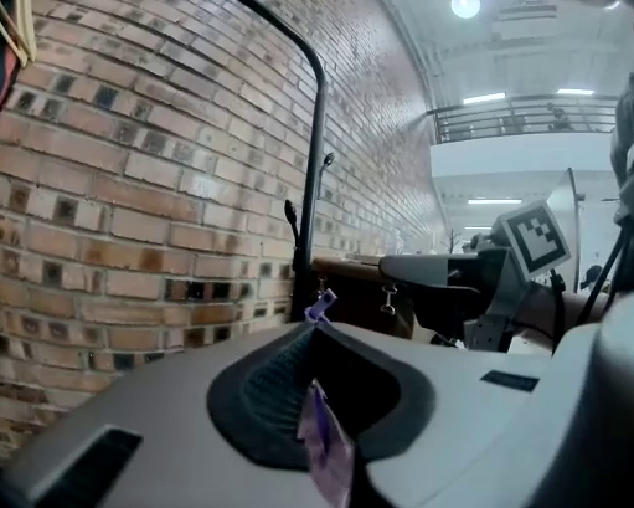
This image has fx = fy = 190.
**Question:** Judging from the image, how far is the spot at (x=205, y=235) from the spot at (x=179, y=137)?
A) 83 mm B) 49 mm C) 141 mm D) 239 mm
**Answer:** D)

**Question:** which is nearer, the spot at (x=205, y=235) or the spot at (x=417, y=222)
A) the spot at (x=417, y=222) B) the spot at (x=205, y=235)
**Answer:** B)

**Question:** Compute the depth of the spot at (x=221, y=291) in camera coordinates.
A) 829 mm B) 1513 mm C) 454 mm
**Answer:** C)

**Question:** Straight-line distance, the spot at (x=178, y=363) to the spot at (x=221, y=291)?
A) 908 mm B) 1915 mm C) 430 mm
**Answer:** C)

**Question:** Depth reading at the spot at (x=225, y=338)?
A) 472 mm B) 689 mm
**Answer:** A)

**Question:** Please give distance of the spot at (x=362, y=266) from the spot at (x=417, y=222).
A) 1962 mm B) 4287 mm
**Answer:** A)

**Question:** How far from the camera would you say the spot at (x=179, y=137) is?
A) 153 mm B) 315 mm
**Answer:** B)

